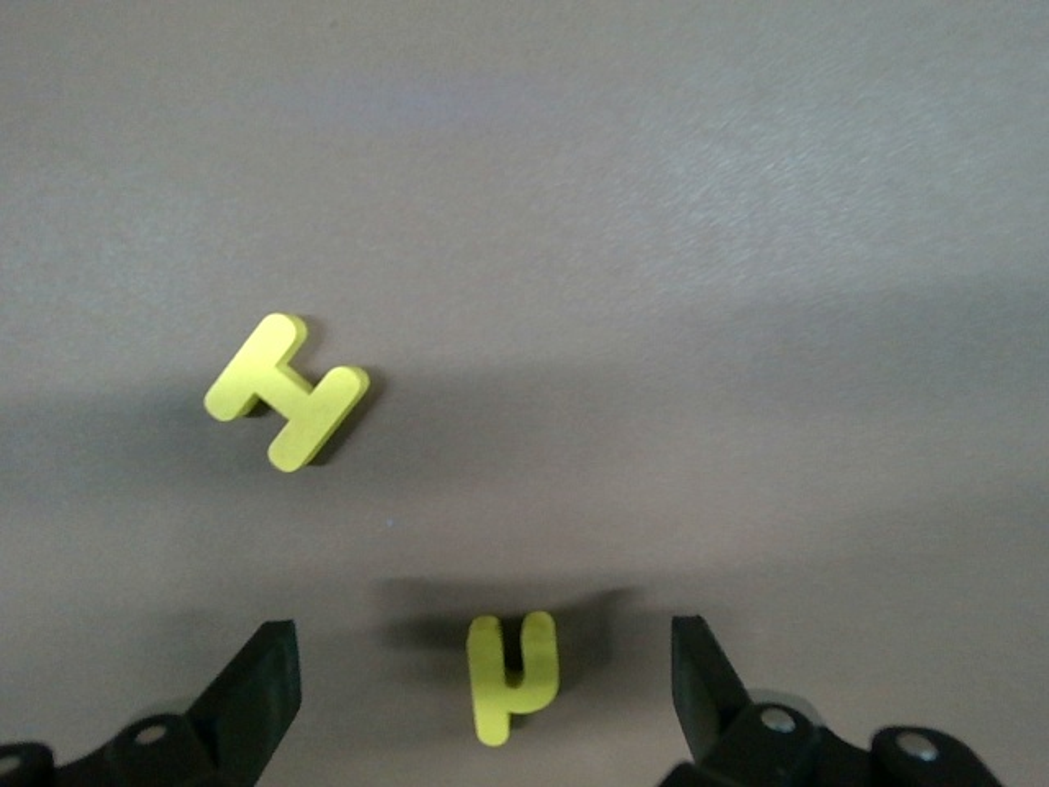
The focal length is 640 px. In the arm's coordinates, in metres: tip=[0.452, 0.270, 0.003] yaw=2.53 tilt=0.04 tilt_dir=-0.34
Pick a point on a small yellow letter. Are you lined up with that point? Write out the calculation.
Small yellow letter: pixel (492, 697)
Where the gripper would land: (486, 621)
Offset right in the picture: about 0.002 m
Offset up in the picture: about -0.020 m
Picture right, in the arm's axes = (cos(yaw), sin(yaw)) = (cos(2.53), sin(2.53)) = (-0.819, 0.574)
Picture up, in the arm's axes = (-sin(yaw), cos(yaw)) = (-0.574, -0.819)
Move = offset right * picture right + offset up * picture up = 0.002 * (-0.819, 0.574) + (-0.020) * (-0.574, -0.819) = (0.010, 0.018) m
Goal = tip + move = (0.452, 0.270) + (0.010, 0.018) = (0.462, 0.288) m
Distance to move = sqrt(0.010^2 + 0.018^2) = 0.021 m
Lined up (within 0.02 m)? 0.021 >= 0.02, so no
